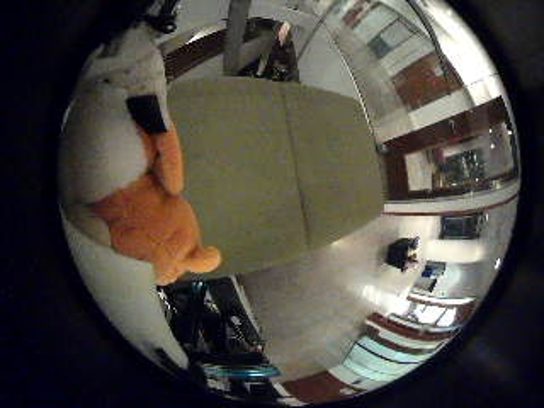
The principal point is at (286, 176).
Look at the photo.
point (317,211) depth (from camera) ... 469 millimeters
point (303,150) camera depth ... 485 millimeters
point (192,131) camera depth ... 347 millimeters
